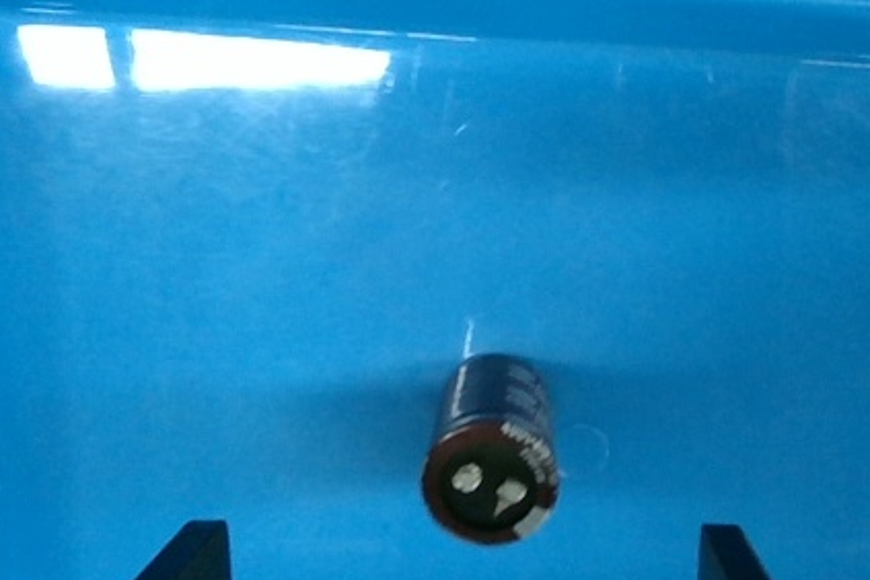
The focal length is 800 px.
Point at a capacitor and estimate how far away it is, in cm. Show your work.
Pixel: (492, 465)
Opposite edges: (435, 434), (557, 465)
Apparent size = sqrt((557 - 435)^2 + (465 - 434)^2) = 126 px
Actual size: about 2.7 cm
Depth = focal length * actual size / apparent size = 800 * 2.7 / 126 = 17.1 cm
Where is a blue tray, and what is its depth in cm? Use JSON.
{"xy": [807, 204], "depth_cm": 20.6}
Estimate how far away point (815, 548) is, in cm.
22.8
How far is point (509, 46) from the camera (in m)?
0.198
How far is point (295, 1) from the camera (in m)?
0.186
